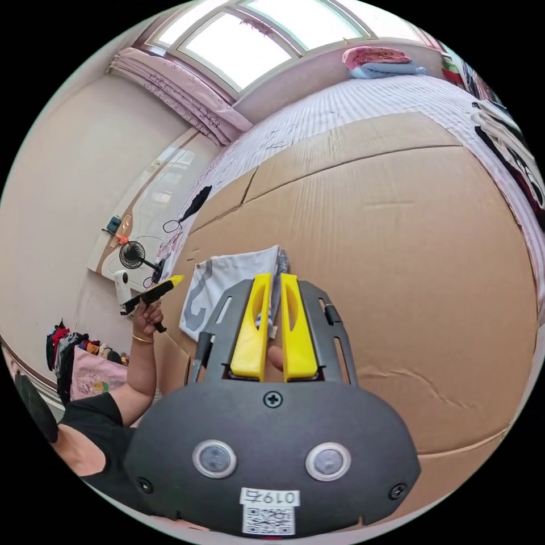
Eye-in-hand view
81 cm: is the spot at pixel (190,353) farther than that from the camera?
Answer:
No.
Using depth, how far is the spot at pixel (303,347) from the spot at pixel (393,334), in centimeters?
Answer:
16.7 cm.
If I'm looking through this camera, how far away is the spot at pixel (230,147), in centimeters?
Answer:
165.4 cm.
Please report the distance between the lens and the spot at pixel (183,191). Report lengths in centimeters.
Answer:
154.0 cm.
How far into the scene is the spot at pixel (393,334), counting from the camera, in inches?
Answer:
6.2 in.
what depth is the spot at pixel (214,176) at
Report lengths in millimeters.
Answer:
1325 mm.
